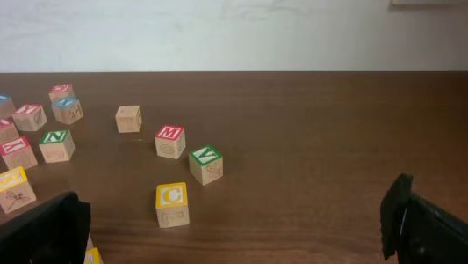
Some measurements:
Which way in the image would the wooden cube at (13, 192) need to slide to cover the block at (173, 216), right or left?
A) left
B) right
B
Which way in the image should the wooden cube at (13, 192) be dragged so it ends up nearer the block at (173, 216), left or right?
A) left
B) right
B
